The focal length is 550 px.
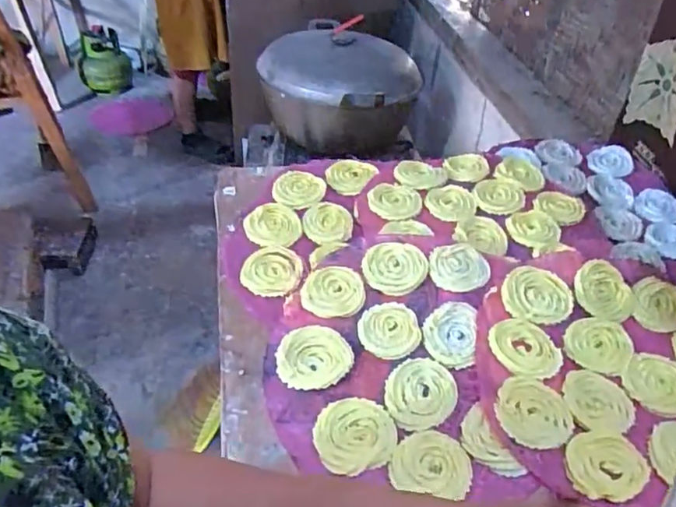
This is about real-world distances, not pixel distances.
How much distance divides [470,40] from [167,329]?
4.534 ft

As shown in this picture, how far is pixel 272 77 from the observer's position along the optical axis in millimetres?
1437

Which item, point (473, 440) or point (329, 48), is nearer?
point (473, 440)

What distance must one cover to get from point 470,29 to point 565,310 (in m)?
1.461

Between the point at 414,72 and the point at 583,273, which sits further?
the point at 414,72

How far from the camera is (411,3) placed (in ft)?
6.746

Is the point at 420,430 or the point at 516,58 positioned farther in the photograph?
the point at 516,58

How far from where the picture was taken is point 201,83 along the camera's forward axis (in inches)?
104.64

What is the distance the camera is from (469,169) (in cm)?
85.5

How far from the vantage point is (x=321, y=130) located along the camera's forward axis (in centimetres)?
154.2

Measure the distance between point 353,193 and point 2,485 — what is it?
2.082 ft

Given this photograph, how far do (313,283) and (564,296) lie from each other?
309mm

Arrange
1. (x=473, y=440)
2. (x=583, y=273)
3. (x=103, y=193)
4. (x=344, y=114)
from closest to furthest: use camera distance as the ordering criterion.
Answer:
(x=473, y=440) < (x=583, y=273) < (x=344, y=114) < (x=103, y=193)

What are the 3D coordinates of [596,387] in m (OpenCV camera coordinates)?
(0.284, 0.147, 0.581)

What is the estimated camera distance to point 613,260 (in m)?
0.708

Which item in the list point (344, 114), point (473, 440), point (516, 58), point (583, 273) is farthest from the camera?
point (516, 58)

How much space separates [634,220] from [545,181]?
0.145m

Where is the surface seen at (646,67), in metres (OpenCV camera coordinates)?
(0.500, -0.302, 0.839)

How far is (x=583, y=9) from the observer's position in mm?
1253

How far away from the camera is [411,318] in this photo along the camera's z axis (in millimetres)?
640

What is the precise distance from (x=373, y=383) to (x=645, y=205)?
547 mm

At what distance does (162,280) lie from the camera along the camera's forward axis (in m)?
2.035

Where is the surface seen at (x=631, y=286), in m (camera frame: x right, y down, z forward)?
(0.385, 0.043, 0.686)
